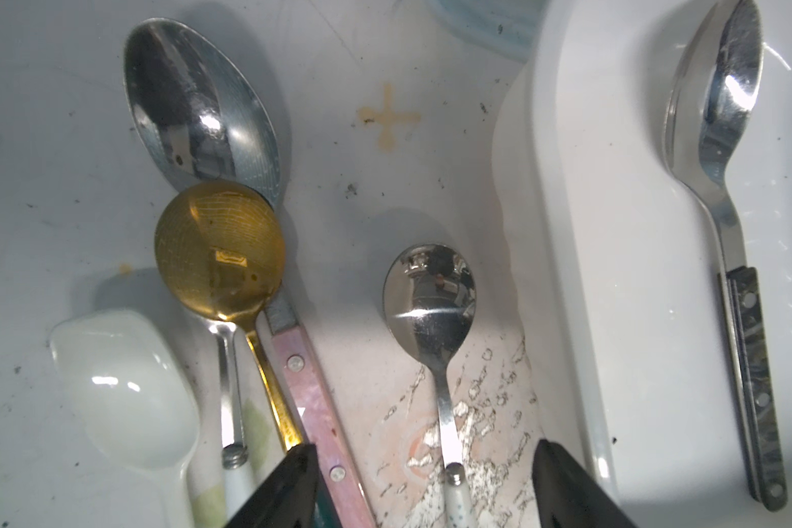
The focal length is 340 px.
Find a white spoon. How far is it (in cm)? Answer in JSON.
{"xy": [128, 395], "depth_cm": 11.9}
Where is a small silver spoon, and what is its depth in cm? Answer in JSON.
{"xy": [429, 294], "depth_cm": 11.9}
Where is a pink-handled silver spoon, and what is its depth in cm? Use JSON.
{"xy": [196, 103], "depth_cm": 10.3}
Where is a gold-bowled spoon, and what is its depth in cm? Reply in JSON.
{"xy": [221, 246], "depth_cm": 11.5}
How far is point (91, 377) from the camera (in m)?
0.12
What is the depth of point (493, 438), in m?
0.15
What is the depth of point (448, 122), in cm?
13.6
